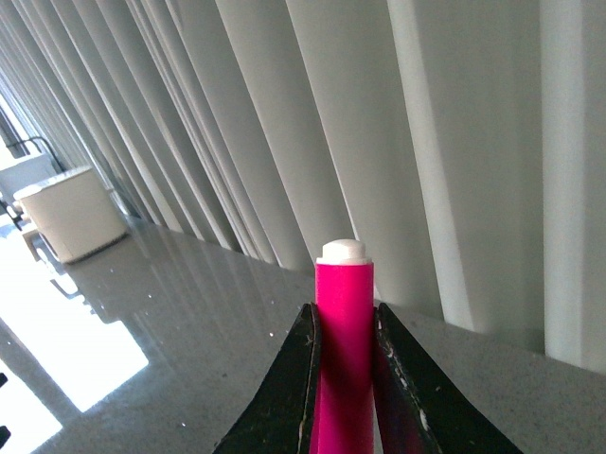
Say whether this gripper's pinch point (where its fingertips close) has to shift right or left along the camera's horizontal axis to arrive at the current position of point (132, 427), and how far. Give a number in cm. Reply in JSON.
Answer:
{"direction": "left", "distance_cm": 28.9}

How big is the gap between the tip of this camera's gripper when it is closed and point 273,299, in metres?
0.702

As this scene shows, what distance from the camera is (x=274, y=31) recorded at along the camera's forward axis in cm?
52.9

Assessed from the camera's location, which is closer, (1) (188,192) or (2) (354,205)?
(2) (354,205)

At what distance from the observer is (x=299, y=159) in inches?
24.76

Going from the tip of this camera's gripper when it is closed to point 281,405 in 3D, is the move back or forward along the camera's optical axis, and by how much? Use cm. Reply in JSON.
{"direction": "back", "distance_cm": 3.7}

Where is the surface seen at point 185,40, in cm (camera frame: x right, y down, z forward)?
(-19.8, -32.1, 62.7)

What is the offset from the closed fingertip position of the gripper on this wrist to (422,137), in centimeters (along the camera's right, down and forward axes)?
(12.6, -12.8, 32.1)

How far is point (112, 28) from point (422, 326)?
2.960 feet

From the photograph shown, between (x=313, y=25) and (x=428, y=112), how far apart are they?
174 millimetres

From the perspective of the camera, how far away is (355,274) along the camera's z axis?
0.093 m

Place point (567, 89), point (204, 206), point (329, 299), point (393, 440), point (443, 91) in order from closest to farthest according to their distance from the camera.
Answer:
point (393, 440) < point (329, 299) < point (567, 89) < point (443, 91) < point (204, 206)

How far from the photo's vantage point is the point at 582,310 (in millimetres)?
419

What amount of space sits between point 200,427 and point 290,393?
1.924 ft

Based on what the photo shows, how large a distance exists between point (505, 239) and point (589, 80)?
0.790 ft

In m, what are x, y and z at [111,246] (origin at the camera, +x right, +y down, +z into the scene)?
(-0.742, 0.057, 1.449)

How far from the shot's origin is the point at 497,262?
1.670 ft

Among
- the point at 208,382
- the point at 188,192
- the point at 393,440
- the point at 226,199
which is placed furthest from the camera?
the point at 188,192

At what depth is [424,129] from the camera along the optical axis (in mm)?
413

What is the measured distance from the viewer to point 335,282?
0.093 m

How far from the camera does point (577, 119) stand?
12.32 inches

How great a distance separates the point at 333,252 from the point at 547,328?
0.516 meters

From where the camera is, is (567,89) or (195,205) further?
(195,205)

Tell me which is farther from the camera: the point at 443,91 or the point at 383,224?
the point at 383,224

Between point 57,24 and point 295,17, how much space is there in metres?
1.012

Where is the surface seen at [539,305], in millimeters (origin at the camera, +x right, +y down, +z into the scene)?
(330, 104, 523)

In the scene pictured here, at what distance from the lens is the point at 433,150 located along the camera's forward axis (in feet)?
1.391
